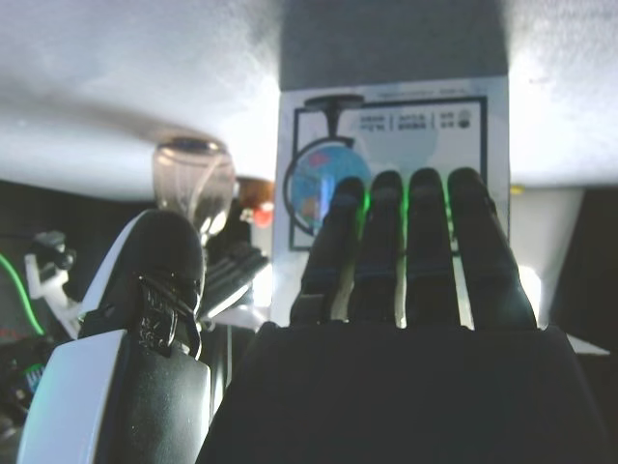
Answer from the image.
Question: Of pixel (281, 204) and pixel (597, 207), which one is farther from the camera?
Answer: pixel (597, 207)

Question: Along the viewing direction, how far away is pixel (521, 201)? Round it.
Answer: 20 inches

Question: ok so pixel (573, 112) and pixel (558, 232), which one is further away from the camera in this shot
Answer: pixel (558, 232)

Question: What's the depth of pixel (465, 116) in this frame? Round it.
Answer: 7 inches

